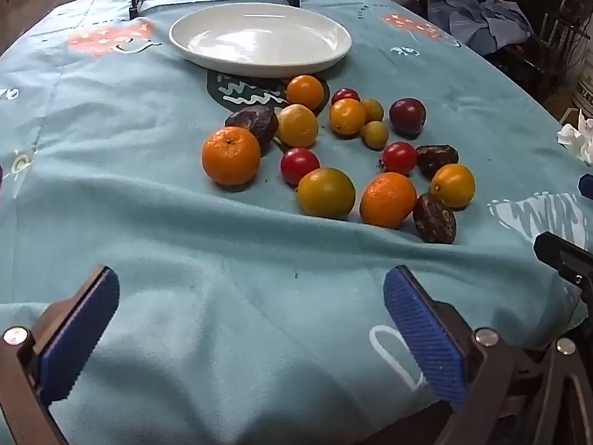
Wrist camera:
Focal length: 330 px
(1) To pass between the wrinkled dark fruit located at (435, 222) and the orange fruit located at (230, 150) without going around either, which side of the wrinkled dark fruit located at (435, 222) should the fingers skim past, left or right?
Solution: left
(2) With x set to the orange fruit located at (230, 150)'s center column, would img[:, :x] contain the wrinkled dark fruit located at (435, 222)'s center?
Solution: no
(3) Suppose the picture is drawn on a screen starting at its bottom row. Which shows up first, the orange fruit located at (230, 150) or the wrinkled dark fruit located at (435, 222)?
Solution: the wrinkled dark fruit
